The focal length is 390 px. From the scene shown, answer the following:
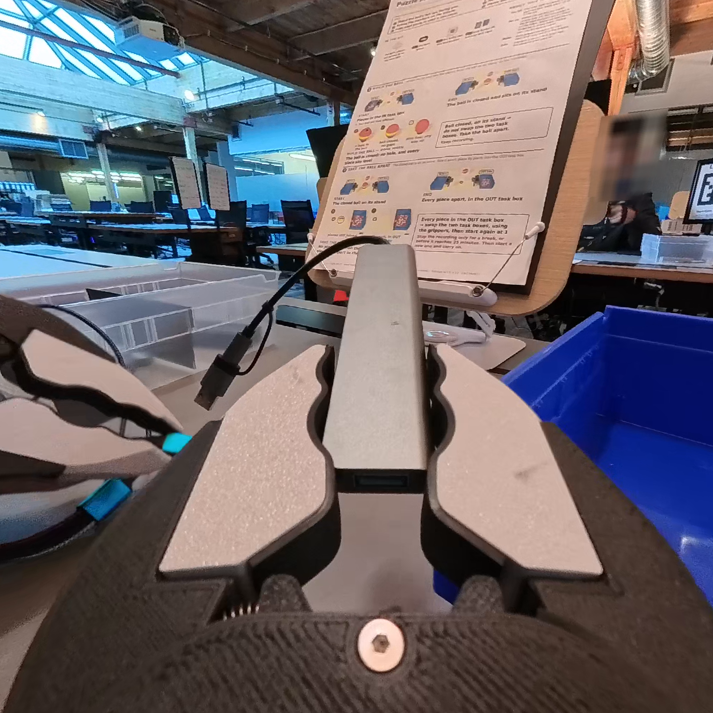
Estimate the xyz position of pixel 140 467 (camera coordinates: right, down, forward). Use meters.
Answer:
(-0.119, 0.063, 0.223)

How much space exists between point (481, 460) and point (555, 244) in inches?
14.75

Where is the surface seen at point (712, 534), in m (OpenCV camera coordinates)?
(0.212, 0.106, 0.212)

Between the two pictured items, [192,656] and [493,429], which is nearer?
[192,656]

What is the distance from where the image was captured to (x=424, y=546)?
0.250 feet

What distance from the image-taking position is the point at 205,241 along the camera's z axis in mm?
3537

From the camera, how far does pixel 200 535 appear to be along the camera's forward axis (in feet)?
0.22

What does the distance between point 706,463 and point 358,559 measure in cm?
27.8

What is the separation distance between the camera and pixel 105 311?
363 millimetres

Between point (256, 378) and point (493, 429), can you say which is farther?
point (256, 378)

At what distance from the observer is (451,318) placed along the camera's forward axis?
2.27 metres

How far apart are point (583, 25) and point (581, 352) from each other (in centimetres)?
39.1

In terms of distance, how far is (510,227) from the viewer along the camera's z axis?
1.340 ft

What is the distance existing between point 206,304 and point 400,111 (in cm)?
35.3

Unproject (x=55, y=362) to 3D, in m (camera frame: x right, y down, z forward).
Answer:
(-0.155, 0.004, 0.214)

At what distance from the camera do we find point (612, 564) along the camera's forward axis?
5.9 cm

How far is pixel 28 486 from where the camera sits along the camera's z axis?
19.4 cm

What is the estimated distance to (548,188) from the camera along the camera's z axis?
1.307 feet

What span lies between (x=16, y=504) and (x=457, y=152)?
513mm

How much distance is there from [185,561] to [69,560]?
210 mm

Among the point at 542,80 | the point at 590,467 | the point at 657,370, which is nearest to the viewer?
the point at 590,467

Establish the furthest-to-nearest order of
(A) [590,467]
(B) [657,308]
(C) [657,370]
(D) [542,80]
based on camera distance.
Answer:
(B) [657,308] → (D) [542,80] → (C) [657,370] → (A) [590,467]
